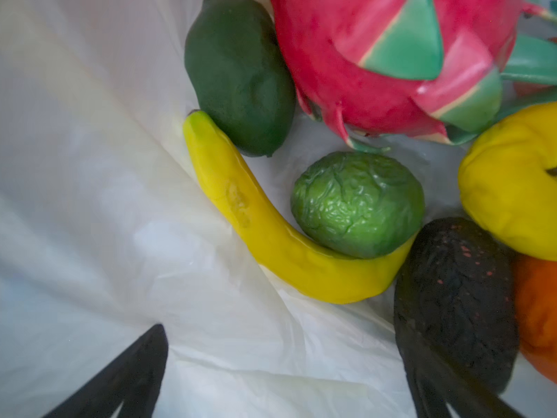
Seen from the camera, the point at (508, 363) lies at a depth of 107 mm.
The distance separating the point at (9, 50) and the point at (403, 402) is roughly 492 mm.
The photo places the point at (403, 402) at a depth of 165 mm.
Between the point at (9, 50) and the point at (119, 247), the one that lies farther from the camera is the point at (9, 50).
